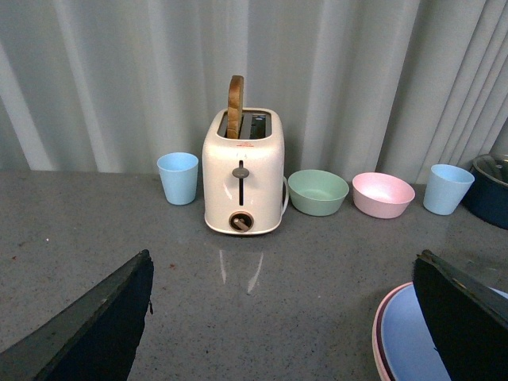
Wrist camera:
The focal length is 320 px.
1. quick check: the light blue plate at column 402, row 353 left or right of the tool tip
Right.
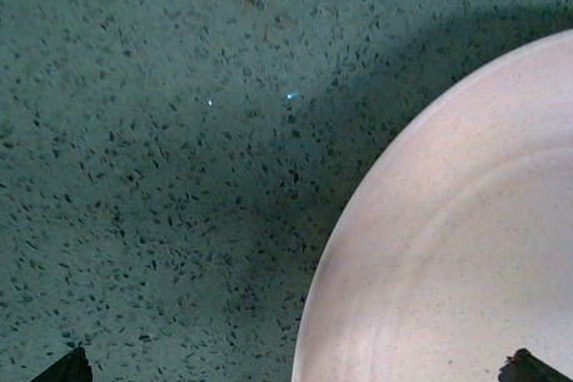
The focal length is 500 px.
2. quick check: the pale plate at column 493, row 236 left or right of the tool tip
Right.
